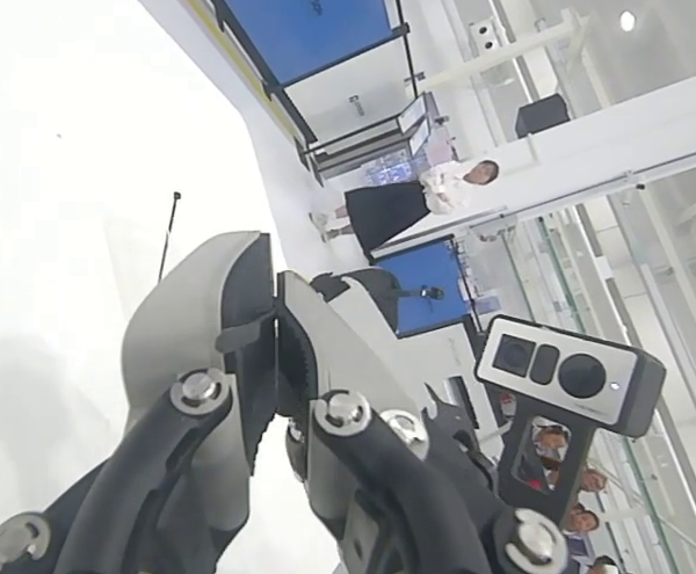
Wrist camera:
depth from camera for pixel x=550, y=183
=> About 2.7 m.
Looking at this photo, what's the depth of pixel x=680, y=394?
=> About 4.5 m.
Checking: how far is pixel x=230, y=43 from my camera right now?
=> About 2.7 m.
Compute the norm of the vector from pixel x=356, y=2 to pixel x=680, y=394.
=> About 3.8 m.
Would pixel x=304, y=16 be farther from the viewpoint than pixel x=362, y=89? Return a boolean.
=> False
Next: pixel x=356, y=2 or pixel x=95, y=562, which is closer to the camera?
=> Pixel x=95, y=562.
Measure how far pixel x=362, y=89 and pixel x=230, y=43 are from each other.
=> About 0.9 m.
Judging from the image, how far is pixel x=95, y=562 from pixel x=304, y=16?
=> About 2.9 m.
